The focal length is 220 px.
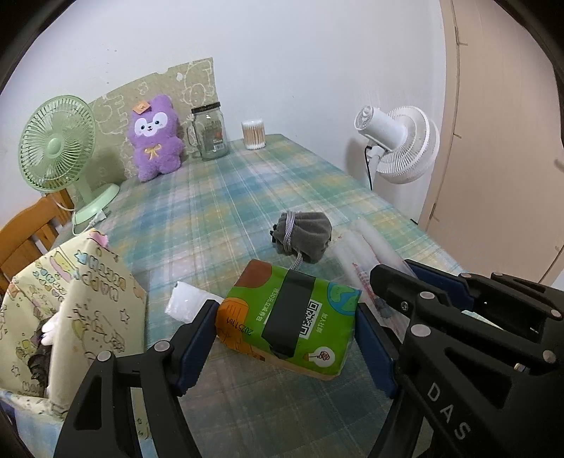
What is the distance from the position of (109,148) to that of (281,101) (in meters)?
0.532

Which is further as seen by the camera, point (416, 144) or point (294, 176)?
point (416, 144)

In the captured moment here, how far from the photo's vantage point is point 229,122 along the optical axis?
539mm

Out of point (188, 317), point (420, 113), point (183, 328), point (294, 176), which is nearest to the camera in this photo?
point (183, 328)

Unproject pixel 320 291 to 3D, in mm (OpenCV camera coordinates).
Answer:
(20, 25, 117)

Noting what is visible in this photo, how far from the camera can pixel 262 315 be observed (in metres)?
0.106

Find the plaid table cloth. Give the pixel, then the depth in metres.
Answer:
(219, 211), 0.303 metres

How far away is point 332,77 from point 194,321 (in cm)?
76.6

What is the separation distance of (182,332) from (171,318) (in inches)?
4.62

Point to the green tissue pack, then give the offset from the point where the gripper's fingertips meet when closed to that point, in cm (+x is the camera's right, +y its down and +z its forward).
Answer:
[289, 317], offset (0.3, 0.1, -2.5)

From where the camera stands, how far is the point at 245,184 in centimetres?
35.6

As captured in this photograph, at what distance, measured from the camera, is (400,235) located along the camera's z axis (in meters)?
0.236

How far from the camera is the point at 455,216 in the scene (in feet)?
2.910

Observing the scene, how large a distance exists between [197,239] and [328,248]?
0.161 metres

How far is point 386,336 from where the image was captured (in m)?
0.077

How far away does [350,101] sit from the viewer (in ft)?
2.020

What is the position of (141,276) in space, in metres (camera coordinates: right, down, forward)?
(-0.173, 0.036, 0.221)

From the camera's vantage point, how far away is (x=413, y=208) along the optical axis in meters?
1.168

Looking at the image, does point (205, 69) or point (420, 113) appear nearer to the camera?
point (205, 69)
